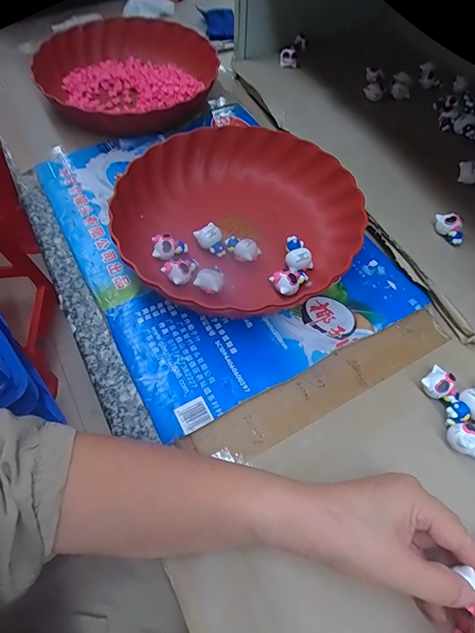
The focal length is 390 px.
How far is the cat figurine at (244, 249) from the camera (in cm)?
40.1
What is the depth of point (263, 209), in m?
0.38
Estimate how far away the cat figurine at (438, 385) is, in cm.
33.7
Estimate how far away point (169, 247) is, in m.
0.39
